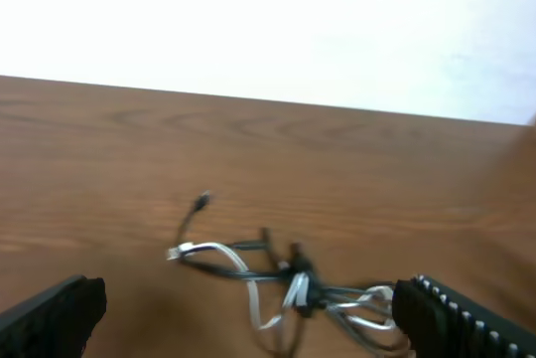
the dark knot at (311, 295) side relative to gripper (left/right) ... right
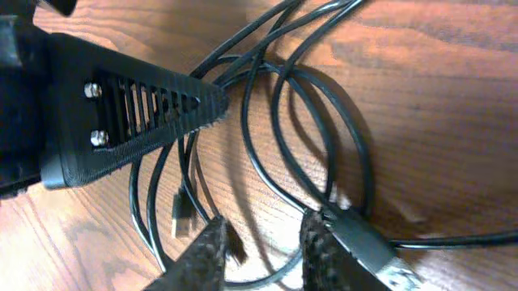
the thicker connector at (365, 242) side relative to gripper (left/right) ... right
